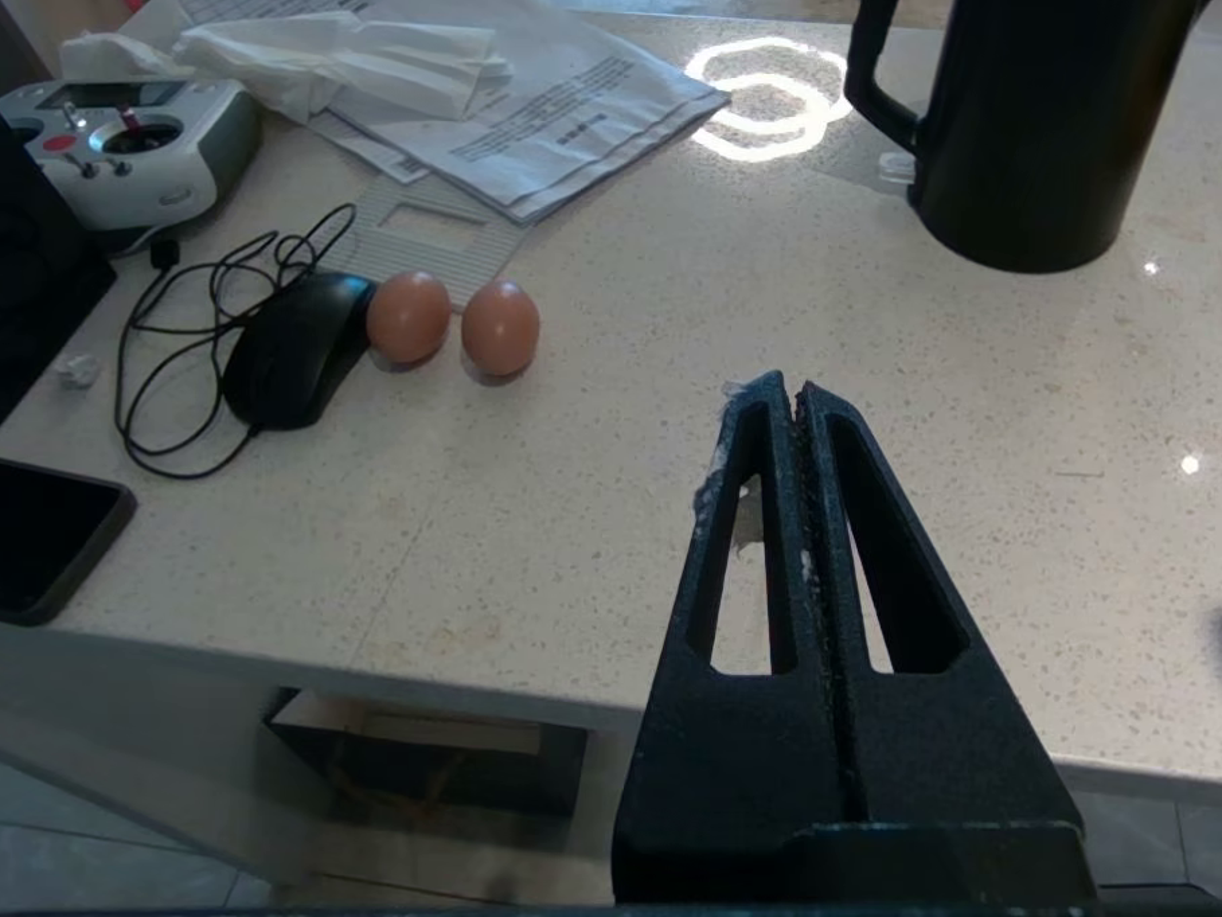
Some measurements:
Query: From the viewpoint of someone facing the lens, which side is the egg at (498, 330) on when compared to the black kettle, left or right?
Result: Right
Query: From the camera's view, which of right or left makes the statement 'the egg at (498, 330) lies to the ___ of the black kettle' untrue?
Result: Right
